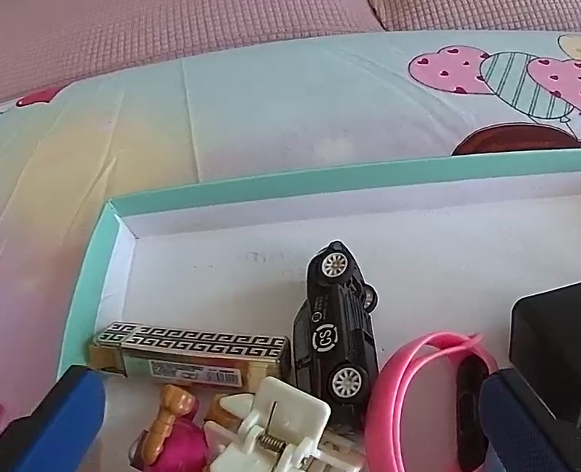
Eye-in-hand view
Input: How far off is the surface at (430, 117) from whoever took this picture?
Output: 24.8 cm
Input: For my depth test, please say which of the surface at (176, 223) and the surface at (151, 43) is the farther object.
Output: the surface at (151, 43)
Input: how much further is the surface at (169, 10) than the surface at (422, 254) from the cam
Output: 20.9 cm
Input: Looking at this photo, is the surface at (557, 396) or the surface at (169, 3) farther from where the picture was taken?
Output: the surface at (169, 3)
Input: Estimate, in the real 3D scene, the distance from the surface at (557, 396) to the surface at (169, 3).
Output: 46.3 cm
Input: Between the surface at (430, 117) and the surface at (176, 223), what's the distance?
Output: 15.3 cm
Input: how far is it the surface at (151, 43) to the surface at (169, 10)
Output: 5.8 cm
